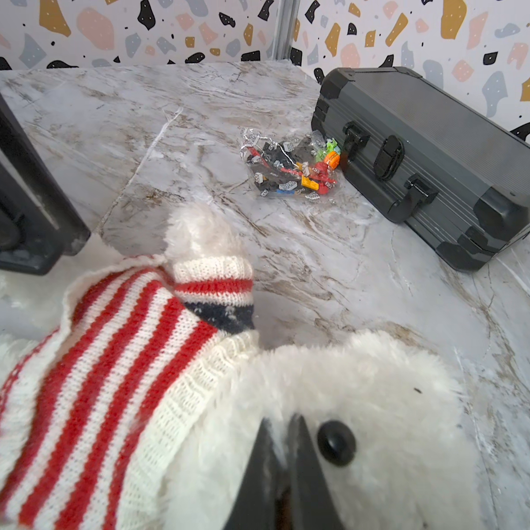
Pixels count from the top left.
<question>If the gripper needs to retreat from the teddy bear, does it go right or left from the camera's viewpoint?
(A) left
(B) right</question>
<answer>(B)</answer>
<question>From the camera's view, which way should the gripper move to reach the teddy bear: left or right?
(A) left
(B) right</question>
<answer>(A)</answer>
